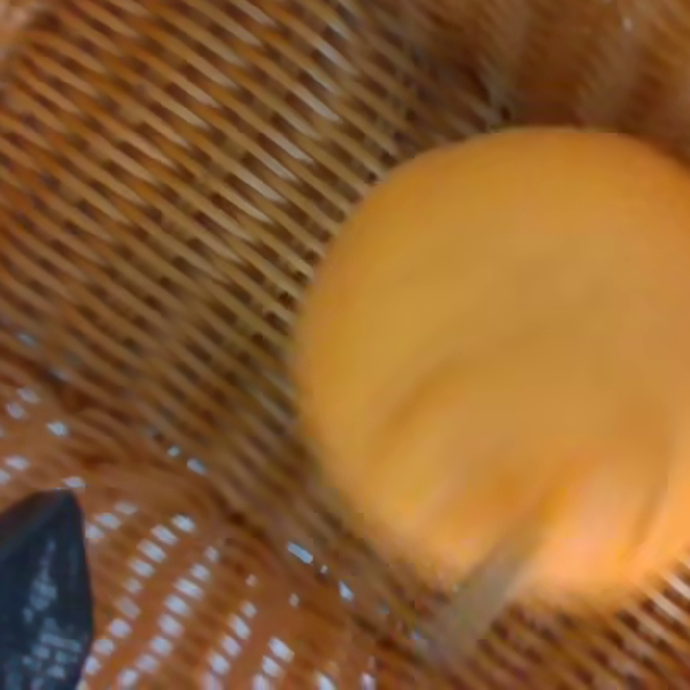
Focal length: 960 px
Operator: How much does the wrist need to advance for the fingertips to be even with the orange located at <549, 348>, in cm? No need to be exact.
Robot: About 4 centimetres.
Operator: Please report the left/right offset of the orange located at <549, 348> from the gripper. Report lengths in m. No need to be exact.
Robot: Right by 0.02 metres.
